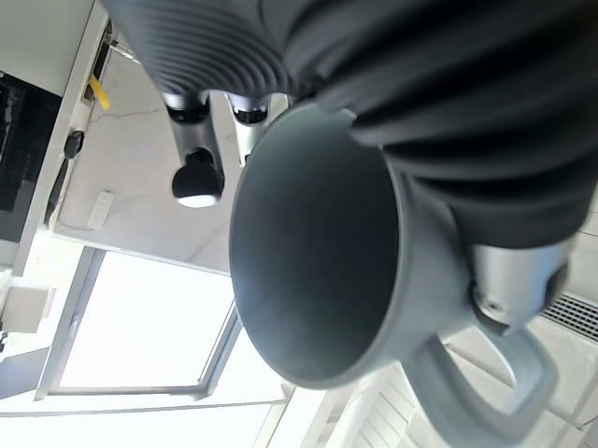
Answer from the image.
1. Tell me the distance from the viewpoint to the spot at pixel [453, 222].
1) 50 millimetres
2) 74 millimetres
2) 74 millimetres
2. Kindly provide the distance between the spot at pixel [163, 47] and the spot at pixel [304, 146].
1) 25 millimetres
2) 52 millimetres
2) 52 millimetres
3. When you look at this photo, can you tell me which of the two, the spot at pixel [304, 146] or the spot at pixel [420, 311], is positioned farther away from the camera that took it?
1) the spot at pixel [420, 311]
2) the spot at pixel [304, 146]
2) the spot at pixel [304, 146]
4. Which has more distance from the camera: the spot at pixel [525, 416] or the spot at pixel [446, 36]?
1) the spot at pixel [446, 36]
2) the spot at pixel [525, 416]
2) the spot at pixel [525, 416]
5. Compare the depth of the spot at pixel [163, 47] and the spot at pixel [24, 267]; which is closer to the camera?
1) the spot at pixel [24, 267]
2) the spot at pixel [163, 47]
2) the spot at pixel [163, 47]
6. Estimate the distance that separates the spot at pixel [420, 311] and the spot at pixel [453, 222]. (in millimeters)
25 millimetres
